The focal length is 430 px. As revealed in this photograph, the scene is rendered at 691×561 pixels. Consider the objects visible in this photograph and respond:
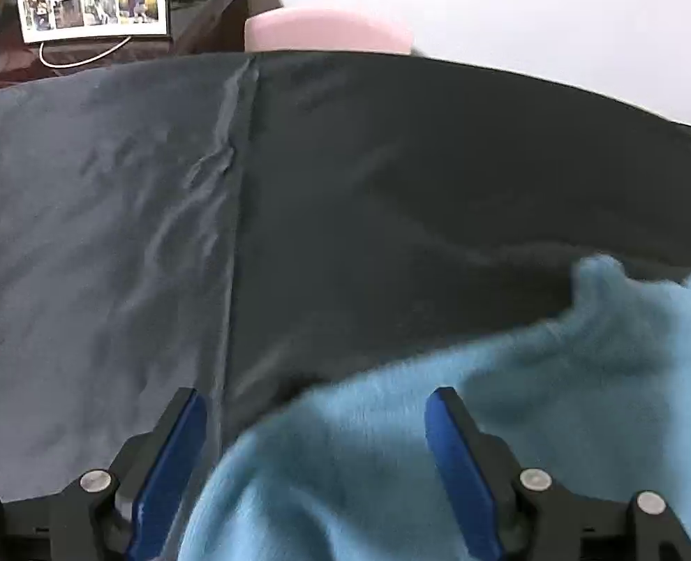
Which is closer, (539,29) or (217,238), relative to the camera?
(217,238)

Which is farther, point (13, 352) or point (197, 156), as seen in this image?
point (197, 156)

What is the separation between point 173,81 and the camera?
23.9cm

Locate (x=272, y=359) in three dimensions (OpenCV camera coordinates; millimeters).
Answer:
(-31, 34, 181)

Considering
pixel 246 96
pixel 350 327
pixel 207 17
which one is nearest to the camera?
pixel 350 327

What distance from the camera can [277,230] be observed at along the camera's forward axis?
20.5cm

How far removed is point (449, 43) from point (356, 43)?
0.170m

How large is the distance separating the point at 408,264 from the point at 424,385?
6.3cm

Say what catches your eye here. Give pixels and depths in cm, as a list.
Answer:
- dark sheet (45, 263): 18.5 cm
- blue sweater (568, 437): 16.4 cm

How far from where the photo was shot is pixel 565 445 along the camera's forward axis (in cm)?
16.2

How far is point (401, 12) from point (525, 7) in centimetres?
21.8

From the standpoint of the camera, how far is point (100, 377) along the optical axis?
6.62 inches

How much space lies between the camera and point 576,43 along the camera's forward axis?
1.937 ft

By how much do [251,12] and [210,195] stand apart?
69.6 cm

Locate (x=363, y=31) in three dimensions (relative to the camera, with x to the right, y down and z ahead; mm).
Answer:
(38, -455, 697)

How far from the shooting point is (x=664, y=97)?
23.35 inches

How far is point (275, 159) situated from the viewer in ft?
0.727

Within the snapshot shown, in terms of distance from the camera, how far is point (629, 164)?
257mm
